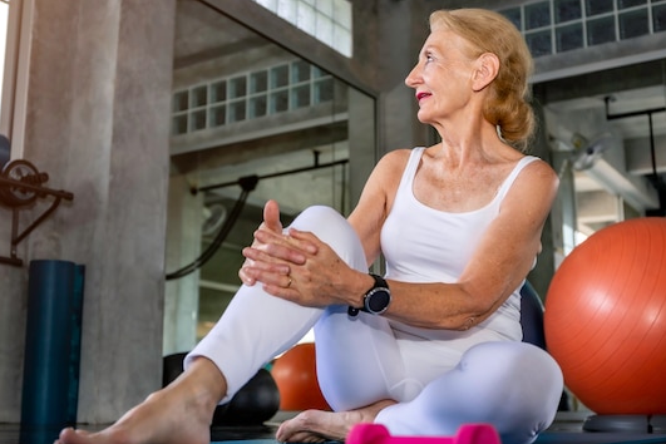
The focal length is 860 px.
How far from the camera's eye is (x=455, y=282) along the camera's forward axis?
5.07ft

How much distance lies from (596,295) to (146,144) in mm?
2208

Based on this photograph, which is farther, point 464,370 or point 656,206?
point 656,206

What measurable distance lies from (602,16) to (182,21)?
2.89 meters

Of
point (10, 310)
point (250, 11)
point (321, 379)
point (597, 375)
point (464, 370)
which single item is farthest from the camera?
point (250, 11)

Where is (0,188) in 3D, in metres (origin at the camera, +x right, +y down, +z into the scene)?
(-1.39, -0.14, 3.57)

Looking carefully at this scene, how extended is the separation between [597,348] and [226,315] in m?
1.91

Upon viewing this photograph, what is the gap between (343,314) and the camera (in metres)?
1.47

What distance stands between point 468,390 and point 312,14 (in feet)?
16.2

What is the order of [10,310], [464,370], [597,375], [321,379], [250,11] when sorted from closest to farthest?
[464,370]
[321,379]
[597,375]
[10,310]
[250,11]

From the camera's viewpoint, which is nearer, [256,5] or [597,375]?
[597,375]

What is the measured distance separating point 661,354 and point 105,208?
236cm

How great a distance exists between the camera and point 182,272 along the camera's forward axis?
5602 millimetres

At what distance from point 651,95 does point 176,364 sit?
3807 millimetres

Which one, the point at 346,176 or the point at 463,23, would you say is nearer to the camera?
the point at 463,23

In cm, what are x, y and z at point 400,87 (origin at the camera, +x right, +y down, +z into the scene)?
(51, -101, 646)

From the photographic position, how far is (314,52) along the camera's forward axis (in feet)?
19.4

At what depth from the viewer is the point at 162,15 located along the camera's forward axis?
14.1 feet

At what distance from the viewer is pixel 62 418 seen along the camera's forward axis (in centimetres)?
351

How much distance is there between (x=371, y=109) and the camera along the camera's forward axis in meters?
6.48

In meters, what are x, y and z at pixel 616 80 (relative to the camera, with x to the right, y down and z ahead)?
(1.95, -0.97, 5.99)

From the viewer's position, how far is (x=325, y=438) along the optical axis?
5.42 ft

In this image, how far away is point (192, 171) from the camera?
540 centimetres
